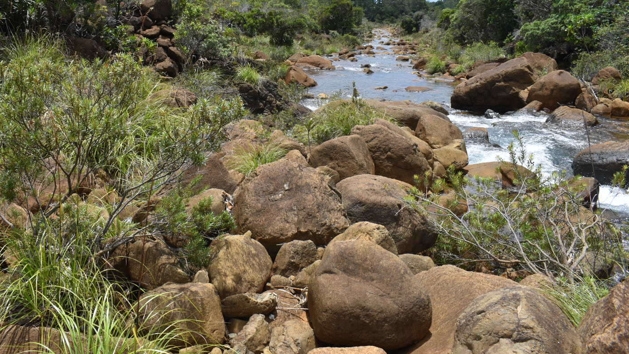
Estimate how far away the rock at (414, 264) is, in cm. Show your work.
Endpoints: (398, 255), (435, 265)
True size ≈ 37.6 cm
Apparent size = √((435 − 398)² + (265 − 255)²) = 38 px
Focal length ≈ 450 px
Depth = focal length × true size / apparent size = 450 × 37.6 / 38 = 445.3 cm
